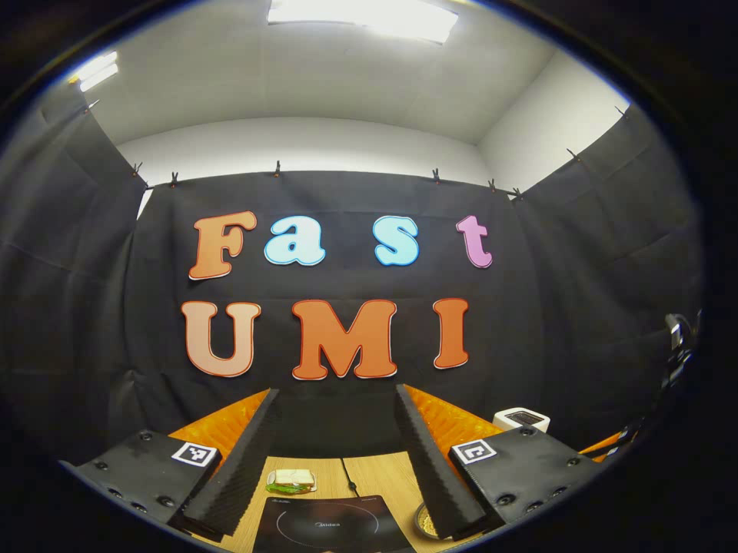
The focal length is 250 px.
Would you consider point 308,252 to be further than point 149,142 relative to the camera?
No

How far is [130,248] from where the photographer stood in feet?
2.11

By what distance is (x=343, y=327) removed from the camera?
0.77 meters

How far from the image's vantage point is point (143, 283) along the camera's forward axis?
64.2 cm

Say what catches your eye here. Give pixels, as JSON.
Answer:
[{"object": "cooktop", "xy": [331, 526]}, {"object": "pot", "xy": [425, 522]}]

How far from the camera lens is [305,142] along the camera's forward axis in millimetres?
1841

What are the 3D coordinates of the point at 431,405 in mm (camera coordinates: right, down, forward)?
(38, 81, 117)

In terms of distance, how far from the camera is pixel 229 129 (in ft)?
5.51

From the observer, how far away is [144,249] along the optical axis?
2.226ft

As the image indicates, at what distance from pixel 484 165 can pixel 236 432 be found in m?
3.07

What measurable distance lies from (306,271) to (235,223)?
0.37m

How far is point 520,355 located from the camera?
886mm

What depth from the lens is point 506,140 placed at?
76.83 inches

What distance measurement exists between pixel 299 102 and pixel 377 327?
2.34 m

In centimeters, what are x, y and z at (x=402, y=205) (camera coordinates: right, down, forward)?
(15.1, -34.5, 101.5)

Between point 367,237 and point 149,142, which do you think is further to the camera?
point 149,142

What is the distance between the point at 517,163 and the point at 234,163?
2670 mm

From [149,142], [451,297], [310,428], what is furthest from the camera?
[149,142]
